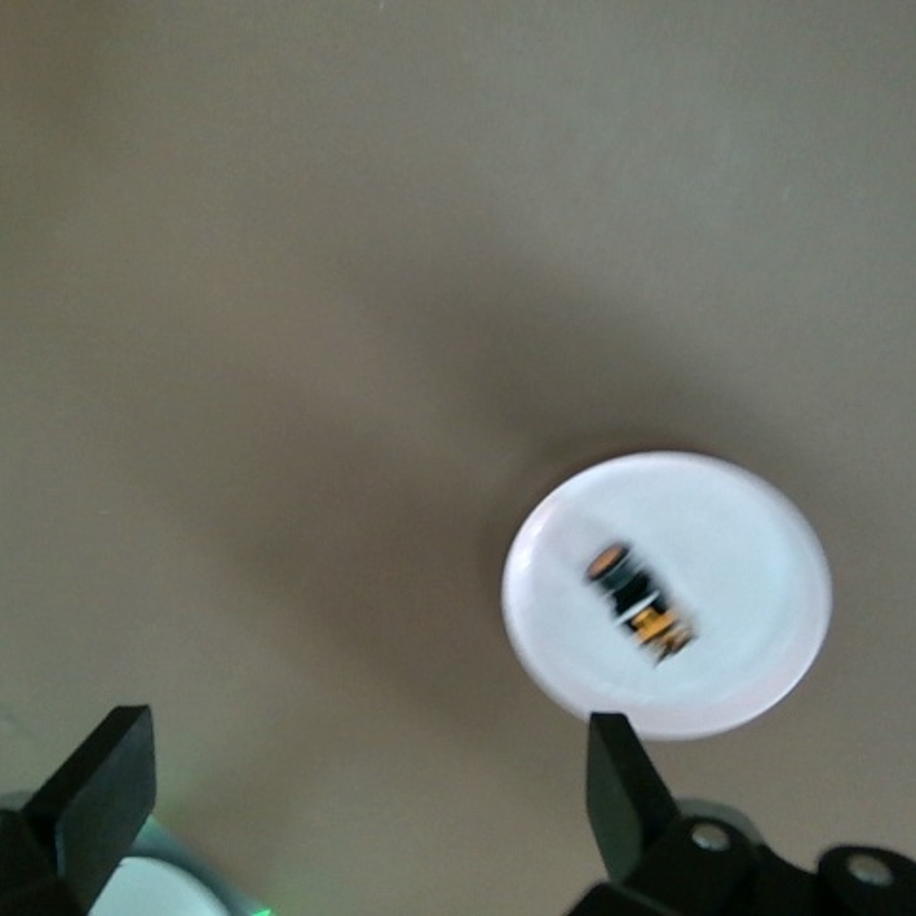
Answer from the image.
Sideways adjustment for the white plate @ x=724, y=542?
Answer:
19 centimetres to the right
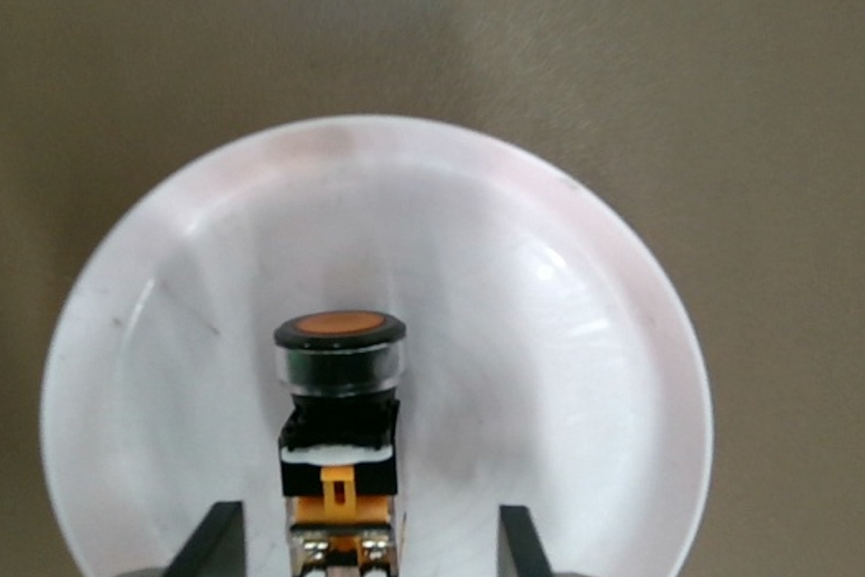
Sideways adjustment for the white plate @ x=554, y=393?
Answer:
5 centimetres to the right
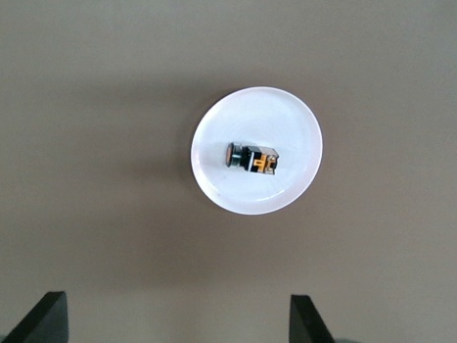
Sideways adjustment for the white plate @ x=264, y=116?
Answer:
9 centimetres to the right
